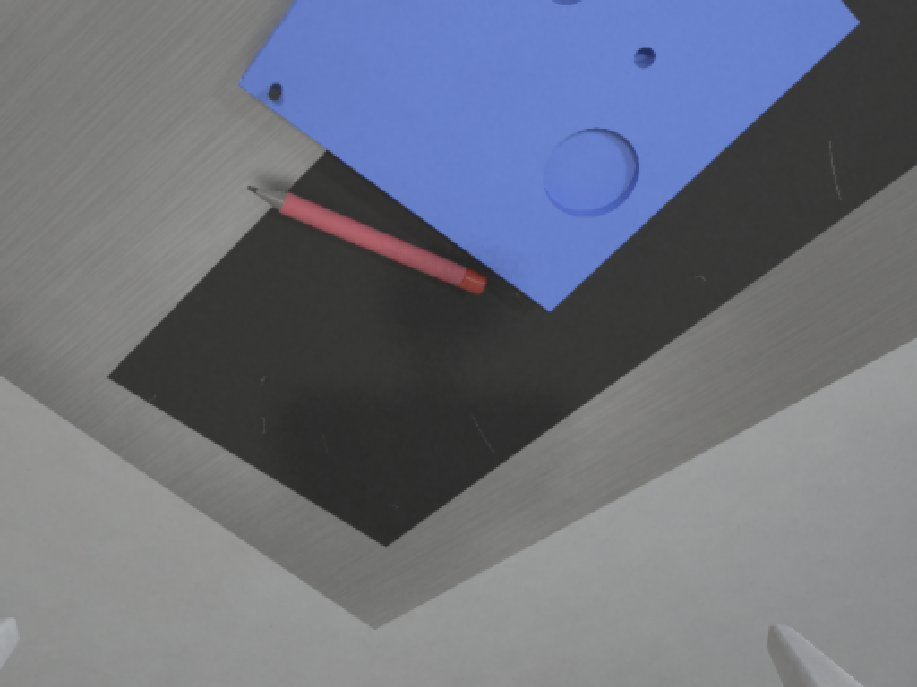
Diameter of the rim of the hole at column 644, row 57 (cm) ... 0.9 centimetres
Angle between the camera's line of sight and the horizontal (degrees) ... 54°
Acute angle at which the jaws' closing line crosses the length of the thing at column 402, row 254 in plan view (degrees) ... 27°
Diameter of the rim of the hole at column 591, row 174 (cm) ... 4.6 centimetres
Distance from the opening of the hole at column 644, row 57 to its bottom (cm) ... 1.1 centimetres
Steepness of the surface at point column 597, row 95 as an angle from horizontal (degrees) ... 0°
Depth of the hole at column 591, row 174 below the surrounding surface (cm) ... 0.8 centimetres
